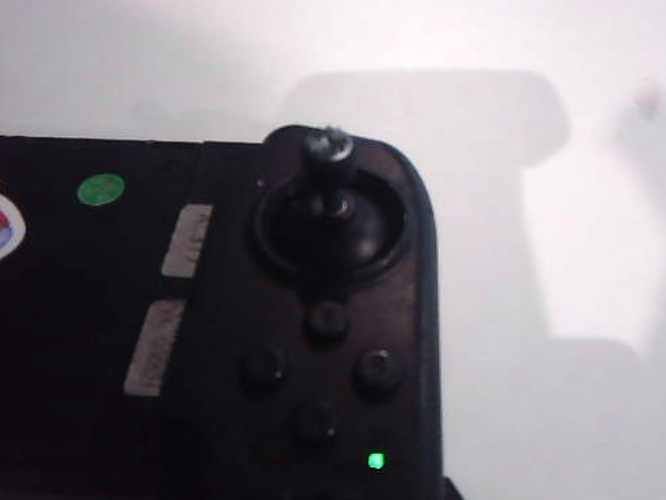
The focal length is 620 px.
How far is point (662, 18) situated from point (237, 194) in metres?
0.170

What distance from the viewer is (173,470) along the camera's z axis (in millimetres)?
95

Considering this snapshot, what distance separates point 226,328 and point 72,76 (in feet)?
0.447

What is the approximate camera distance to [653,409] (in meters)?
0.139

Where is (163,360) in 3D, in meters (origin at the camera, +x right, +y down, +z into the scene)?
(-0.031, 0.020, 0.116)

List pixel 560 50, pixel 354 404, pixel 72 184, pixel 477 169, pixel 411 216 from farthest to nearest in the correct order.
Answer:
pixel 560 50 > pixel 477 169 > pixel 72 184 > pixel 411 216 > pixel 354 404

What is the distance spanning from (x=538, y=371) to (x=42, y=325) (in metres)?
0.108

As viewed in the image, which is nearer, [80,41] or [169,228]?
[169,228]

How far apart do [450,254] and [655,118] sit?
0.081 m

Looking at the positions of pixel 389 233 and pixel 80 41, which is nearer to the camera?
pixel 389 233

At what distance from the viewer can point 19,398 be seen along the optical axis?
115 mm

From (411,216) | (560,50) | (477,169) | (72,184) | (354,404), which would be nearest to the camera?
(354,404)

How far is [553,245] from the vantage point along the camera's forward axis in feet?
0.534

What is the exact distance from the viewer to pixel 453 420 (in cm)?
14.0

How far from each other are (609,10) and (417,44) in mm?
69

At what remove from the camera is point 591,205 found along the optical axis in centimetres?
16.9

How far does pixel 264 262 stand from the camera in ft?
0.370

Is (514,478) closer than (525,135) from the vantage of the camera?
Yes

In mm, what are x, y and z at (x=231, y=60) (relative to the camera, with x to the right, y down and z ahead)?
(-33, -62, 205)

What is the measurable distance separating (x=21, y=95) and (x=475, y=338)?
15.8 centimetres

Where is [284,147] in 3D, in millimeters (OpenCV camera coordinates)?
(-10, -22, 134)

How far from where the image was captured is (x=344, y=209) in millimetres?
114

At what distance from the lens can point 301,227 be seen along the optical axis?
0.116m
